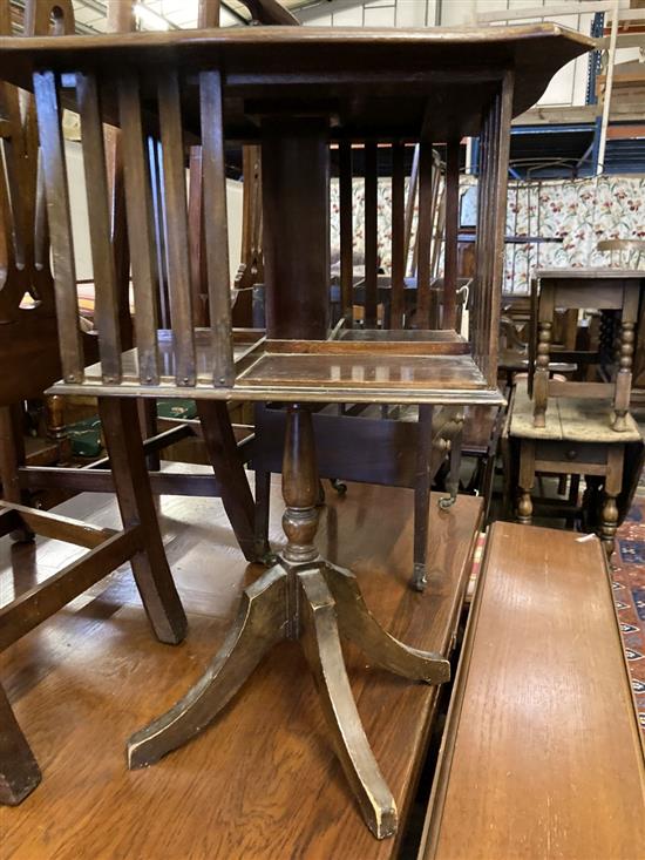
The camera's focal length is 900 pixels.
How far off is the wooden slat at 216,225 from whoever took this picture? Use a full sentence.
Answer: Seen from the camera, the wooden slat at 216,225 lies at a depth of 723 mm.
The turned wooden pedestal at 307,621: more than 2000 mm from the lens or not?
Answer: no
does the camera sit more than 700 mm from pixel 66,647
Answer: yes
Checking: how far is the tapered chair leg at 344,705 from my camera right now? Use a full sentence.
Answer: From the look of it, the tapered chair leg at 344,705 is 833 mm from the camera.
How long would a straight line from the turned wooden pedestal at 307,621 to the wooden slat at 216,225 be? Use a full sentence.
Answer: The straight-line distance between the turned wooden pedestal at 307,621 and the wooden slat at 216,225 is 395 mm.
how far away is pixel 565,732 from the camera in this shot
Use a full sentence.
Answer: The distance from the camera to pixel 565,732 is 916 mm.
